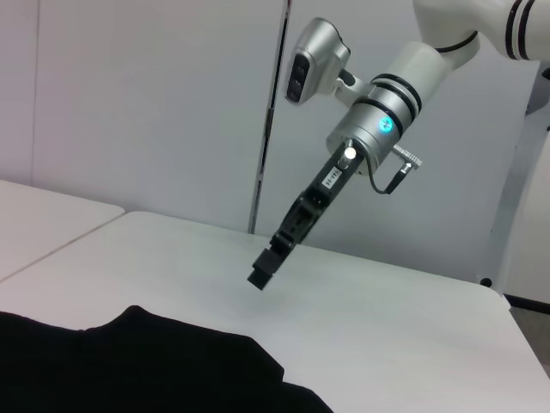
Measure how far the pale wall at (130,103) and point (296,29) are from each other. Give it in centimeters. 27.7cm
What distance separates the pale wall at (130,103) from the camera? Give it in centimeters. 81.5cm
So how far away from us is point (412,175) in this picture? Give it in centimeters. 78.1cm
